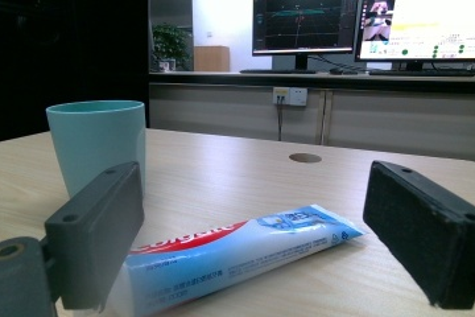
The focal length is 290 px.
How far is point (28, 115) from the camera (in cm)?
130.8
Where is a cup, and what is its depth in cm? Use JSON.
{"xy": [98, 128], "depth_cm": 23.8}
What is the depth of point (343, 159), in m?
0.44
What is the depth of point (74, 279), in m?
0.07
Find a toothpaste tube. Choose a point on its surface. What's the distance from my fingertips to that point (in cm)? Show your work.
Where the fingertips would meet: pixel (251, 174), depth ≈ 11.2 cm
Toothpaste tube: pixel (176, 270), depth ≈ 15.8 cm
Forward = object depth − fingertip depth = 15.8 − 11.2 = 4.6 cm
Right of the fingertips ≈ -3.8 cm
Down from the fingertips ≈ 5.6 cm
Distance = √(forward² + right² + down²) = √(4.6² + (-3.8)² + 5.6²) = 8.2 cm
